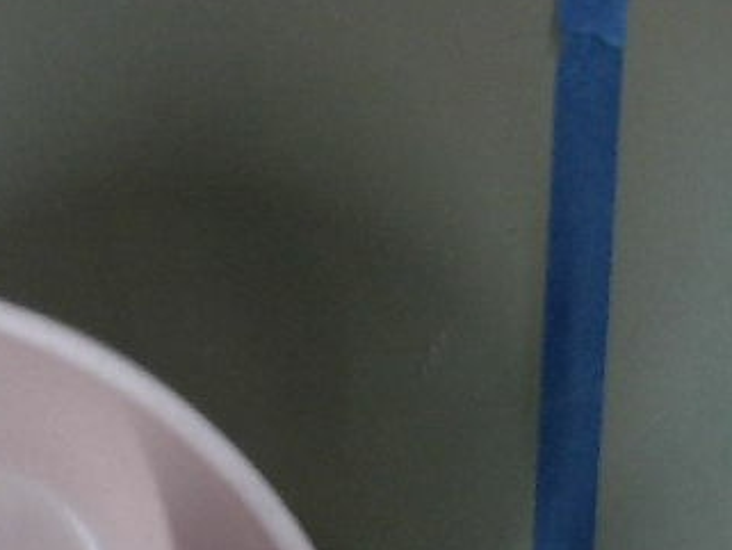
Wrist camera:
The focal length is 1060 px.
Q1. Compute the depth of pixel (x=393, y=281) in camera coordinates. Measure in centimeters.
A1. 16.6

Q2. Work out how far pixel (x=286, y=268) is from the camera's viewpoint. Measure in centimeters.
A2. 16.3

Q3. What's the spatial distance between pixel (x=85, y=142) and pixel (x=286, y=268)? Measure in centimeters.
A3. 3.6

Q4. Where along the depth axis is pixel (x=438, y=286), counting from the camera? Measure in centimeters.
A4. 16.7

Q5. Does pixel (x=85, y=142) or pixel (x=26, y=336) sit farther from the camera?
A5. pixel (x=85, y=142)

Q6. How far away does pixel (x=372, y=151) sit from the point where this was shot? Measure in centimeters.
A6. 16.3

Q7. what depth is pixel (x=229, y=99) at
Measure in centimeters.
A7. 15.9

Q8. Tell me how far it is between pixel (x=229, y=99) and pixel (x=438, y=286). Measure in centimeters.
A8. 4.3

